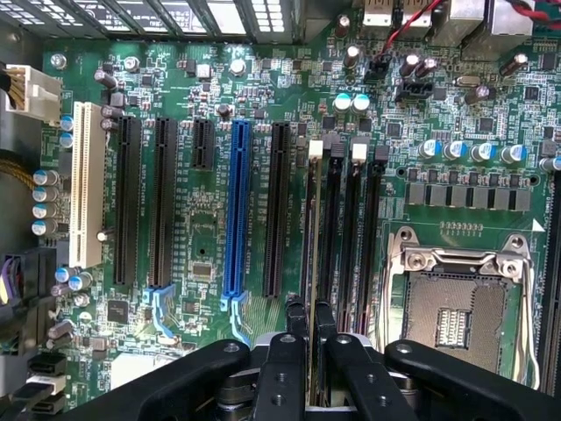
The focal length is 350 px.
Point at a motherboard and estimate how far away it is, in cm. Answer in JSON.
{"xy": [237, 180], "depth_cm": 17.7}
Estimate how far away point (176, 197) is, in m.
0.188
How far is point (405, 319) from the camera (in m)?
0.179
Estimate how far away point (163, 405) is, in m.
0.081
